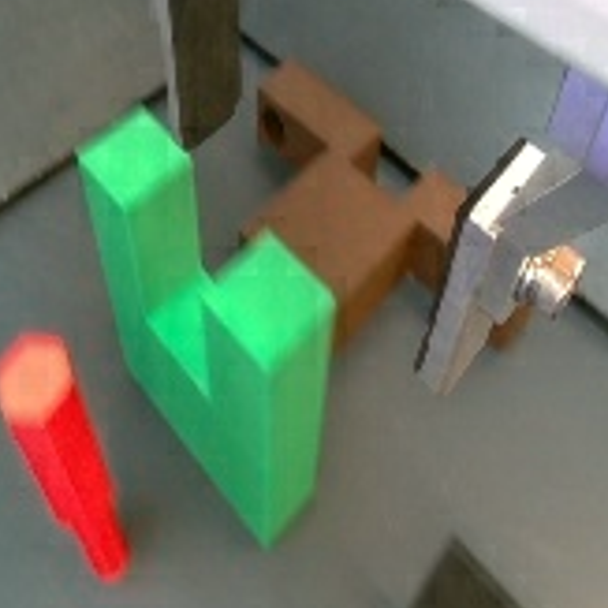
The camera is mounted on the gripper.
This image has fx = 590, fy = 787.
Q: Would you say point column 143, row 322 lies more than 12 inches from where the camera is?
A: Nope
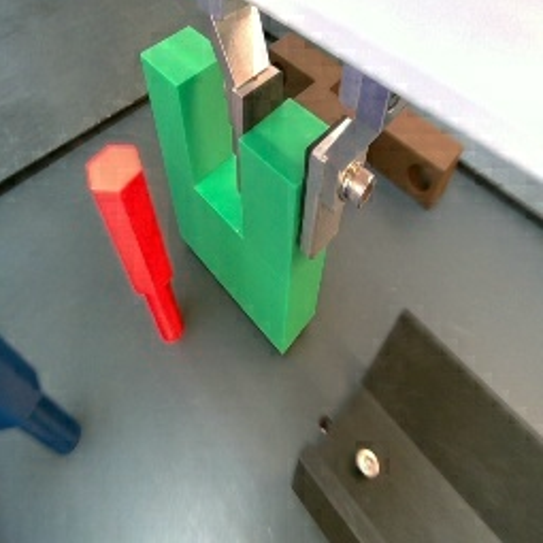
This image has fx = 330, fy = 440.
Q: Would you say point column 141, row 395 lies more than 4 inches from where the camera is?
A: Yep
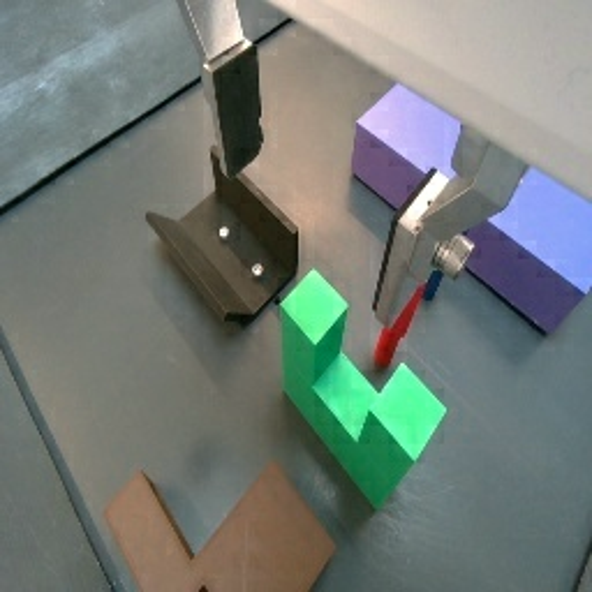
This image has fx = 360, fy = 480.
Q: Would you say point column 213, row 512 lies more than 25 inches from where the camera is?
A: Nope
